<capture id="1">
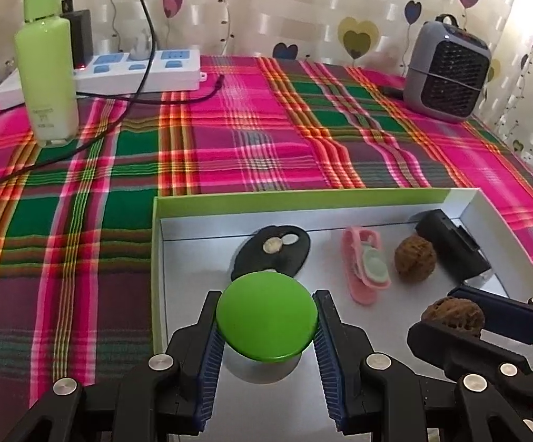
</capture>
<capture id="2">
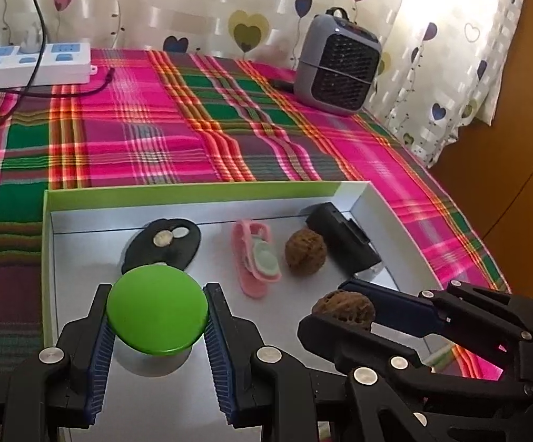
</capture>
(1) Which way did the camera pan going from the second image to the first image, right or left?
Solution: left
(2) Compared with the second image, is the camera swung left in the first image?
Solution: yes
